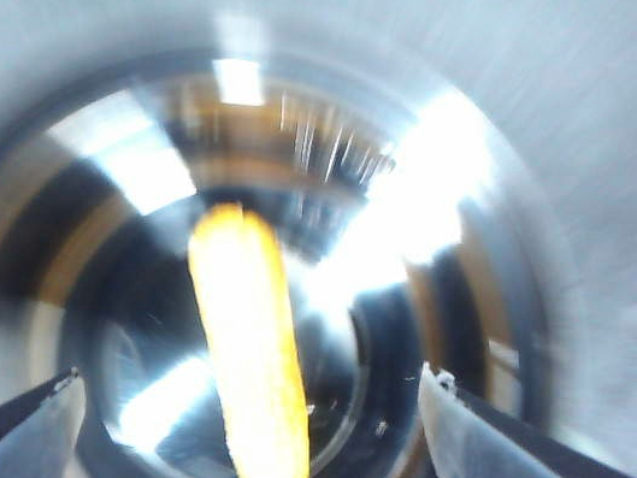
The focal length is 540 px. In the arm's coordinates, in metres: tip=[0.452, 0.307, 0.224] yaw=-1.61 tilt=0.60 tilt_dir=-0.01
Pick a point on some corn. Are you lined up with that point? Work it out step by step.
Corn: at (248, 360)
Where the gripper would land if lowered straight down: (264, 392)
Gap right in the picture ≈ -0.008 m
Gap up in the picture ≈ 0.014 m
Picture right, in the arm's axes = (cos(yaw), sin(yaw)) = (cos(-1.61), sin(-1.61)) = (-0.039, -0.999)
Picture up, in the arm's axes = (-sin(yaw), cos(yaw)) = (0.999, -0.039)
Move = gap right · picture right + gap up · picture up = -0.008 · (-0.039, -0.999) + 0.014 · (0.999, -0.039) = (0.014, 0.007) m
New position = tip + move = (0.452, 0.307) + (0.014, 0.007) = (0.466, 0.314) m
Length of the move = √(0.014² + 0.007²) = 0.016 m
Lined up (within 0.02 m)? 0.016 < 0.02, so yes
